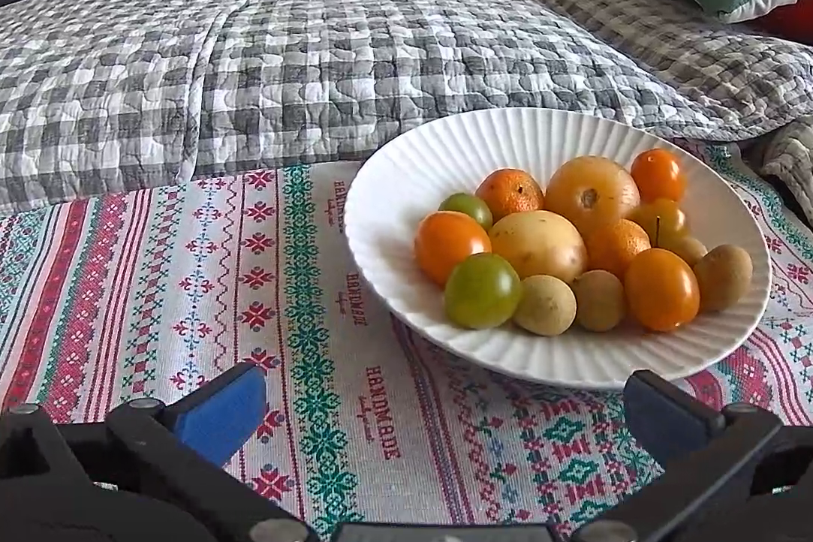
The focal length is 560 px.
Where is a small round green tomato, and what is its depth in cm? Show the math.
Position in the image: (484, 286)
Endpoints: (444, 291), (521, 291)
Span in the image = 521 - 444 = 77 px
True span ≈ 3.0 cm
Distance = focal length × true span / span in the image = 560 × 3.0 / 77 = 21.8 cm
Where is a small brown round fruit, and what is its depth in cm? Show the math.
Position in the image: (597, 290)
Endpoints: (596, 270), (604, 331)
Span in the image = √((604 - 596)² + (331 - 270)²) = 62 px
True span ≈ 2.6 cm
Distance = focal length × true span / span in the image = 560 × 2.6 / 62 = 23.5 cm
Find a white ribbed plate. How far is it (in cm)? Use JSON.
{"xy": [443, 158], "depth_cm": 32.1}
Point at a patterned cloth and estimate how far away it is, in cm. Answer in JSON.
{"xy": [79, 306], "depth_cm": 25.0}
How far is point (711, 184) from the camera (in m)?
0.296
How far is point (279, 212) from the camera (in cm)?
31.9
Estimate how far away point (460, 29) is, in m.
0.411
